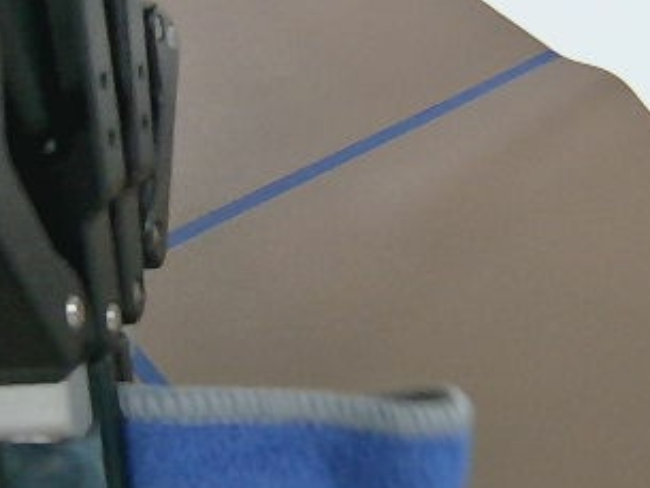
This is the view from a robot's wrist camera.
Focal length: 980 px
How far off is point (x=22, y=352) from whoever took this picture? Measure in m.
The camera is separated from point (x=22, y=352) by 0.164 meters.

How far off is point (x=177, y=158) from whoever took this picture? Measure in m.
The camera is separated from point (x=177, y=158) by 0.595 meters.

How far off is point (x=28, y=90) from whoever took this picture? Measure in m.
The camera is separated from point (x=28, y=90) by 0.161 meters.

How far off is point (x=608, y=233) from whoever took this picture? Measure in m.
The camera is separated from point (x=608, y=233) by 0.604 meters.

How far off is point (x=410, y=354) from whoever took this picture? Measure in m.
The camera is separated from point (x=410, y=354) by 0.520 meters.

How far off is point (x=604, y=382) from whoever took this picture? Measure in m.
The camera is separated from point (x=604, y=382) by 0.526 meters.

